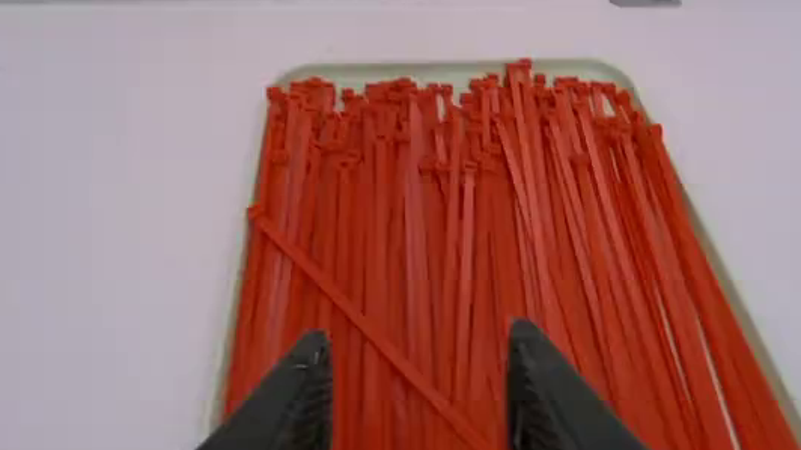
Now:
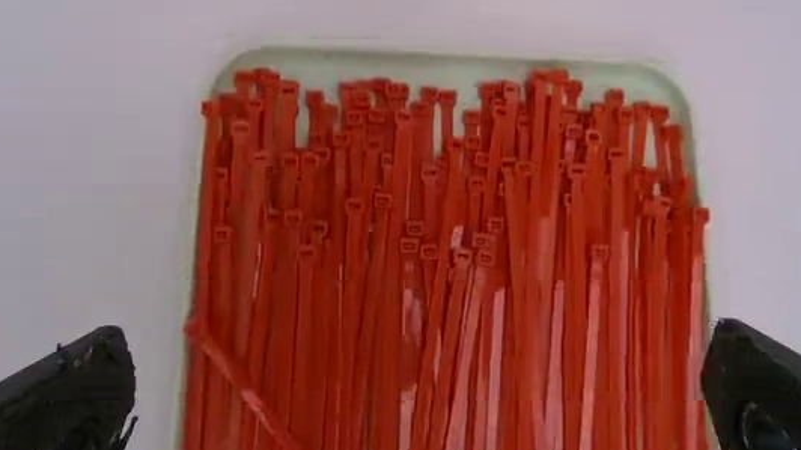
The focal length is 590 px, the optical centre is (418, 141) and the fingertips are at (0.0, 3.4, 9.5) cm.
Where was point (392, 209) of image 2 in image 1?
[410, 144]
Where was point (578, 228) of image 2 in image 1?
[559, 146]
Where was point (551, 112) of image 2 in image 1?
[525, 89]
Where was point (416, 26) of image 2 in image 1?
[419, 58]
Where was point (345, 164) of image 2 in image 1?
[372, 119]
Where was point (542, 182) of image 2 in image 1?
[526, 124]
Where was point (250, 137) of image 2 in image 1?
[301, 102]
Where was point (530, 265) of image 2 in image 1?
[525, 170]
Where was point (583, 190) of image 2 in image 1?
[559, 126]
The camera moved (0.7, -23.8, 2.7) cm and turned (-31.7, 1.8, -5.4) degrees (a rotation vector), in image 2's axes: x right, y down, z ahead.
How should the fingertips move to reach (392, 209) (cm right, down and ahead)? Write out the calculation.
In image 1: (410, 144)
Lens distortion: small
Without the rotation = (410, 144) rotated by (31.7, -1.8, 5.4) degrees = (405, -221)
Parallax in y = -221 - 209 = -430 px
Pixels from centre = -221 - 141 = -362 px
Depth = (focal length * move down - pixels from centre * move ahead) / parallax = (590 * (-23.8) - (-362) * 2.7) / (-430) = (-14042 - (-977.4)) / (-430) = -13064.6 / (-430) = 30.4 cm
Right of the camera = (x - centre x) * depth / focal length = (392 - 418) * 30.4 / 590 = -1.3 cm
Down from the camera = (y - centre y) * depth / focal length = (209 - 141) * 30.4 / 590 = 3.5 cm
From the fingertips = (right, down, depth) - fingertips = (-1.3, 3.5, 30.4) - (0.0, 3.4, 9.5) = (-1.3, 0.1, 20.9) cm
Is that point where the fingertips would close? no
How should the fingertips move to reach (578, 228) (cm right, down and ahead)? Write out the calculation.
In image 1: (559, 146)
Lens distortion: small
Without the rotation = (559, 146) rotated by (31.7, -1.8, 5.4) degrees = (576, -199)
Parallax in y = -199 - 228 = -427 px
Pixels from centre = -199 - 141 = -340 px
Depth = (focal length * move down - pixels from centre * move ahead) / parallax = (590 * (-23.8) - (-340) * 2.7) / (-427) = (-14042 - (-918)) / (-427) = -13124 / (-427) = 30.7 cm
Right of the camera = (x - centre x) * depth / focal length = (578 - 418) * 30.7 / 590 = 8.3 cm
Down from the camera = (y - centre y) * depth / focal length = (228 - 141) * 30.7 / 590 = 4.5 cm
From the fingertips = (right, down, depth) - fingertips = (8.3, 4.5, 30.7) - (0.0, 3.4, 9.5) = (8.3, 1.1, 21.2) cm
Is that point where the fingertips would close? no
